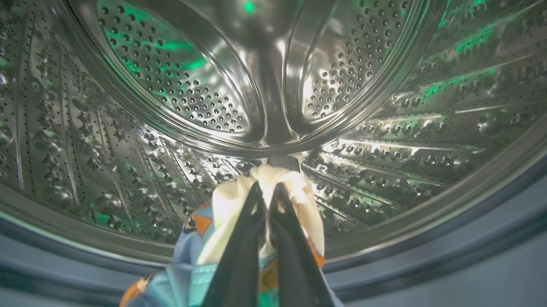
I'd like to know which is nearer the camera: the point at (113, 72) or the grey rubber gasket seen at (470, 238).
the grey rubber gasket seen at (470, 238)
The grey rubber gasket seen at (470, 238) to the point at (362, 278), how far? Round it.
7 cm
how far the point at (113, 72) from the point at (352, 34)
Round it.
38 cm
